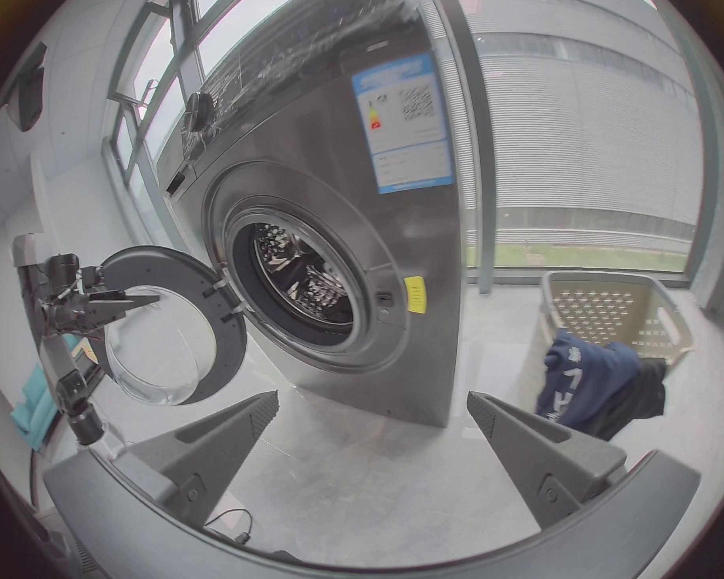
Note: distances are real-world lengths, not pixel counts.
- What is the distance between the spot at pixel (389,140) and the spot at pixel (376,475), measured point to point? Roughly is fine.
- Somewhere around 68 cm.
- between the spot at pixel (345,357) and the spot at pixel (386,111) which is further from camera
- The farther one is the spot at pixel (345,357).
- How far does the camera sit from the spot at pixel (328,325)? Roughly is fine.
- Close to 50 cm.
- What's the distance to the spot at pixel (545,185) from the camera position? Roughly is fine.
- 63 cm or so.
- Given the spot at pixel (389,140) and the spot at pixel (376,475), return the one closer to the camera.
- That would be the spot at pixel (389,140).
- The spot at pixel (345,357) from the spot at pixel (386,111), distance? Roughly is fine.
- Around 41 cm.
